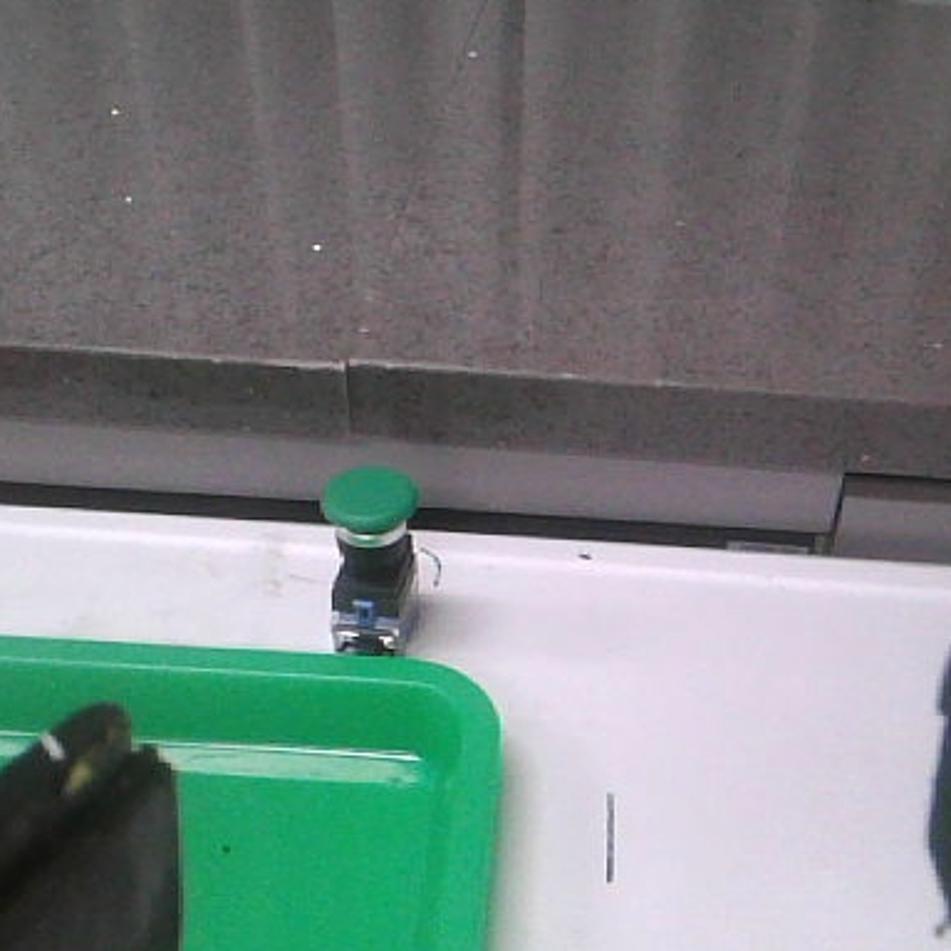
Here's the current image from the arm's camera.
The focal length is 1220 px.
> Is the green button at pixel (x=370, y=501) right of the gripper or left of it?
Left.
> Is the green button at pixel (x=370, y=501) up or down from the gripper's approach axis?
Down.
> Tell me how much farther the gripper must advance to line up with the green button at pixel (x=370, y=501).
13.6 inches.
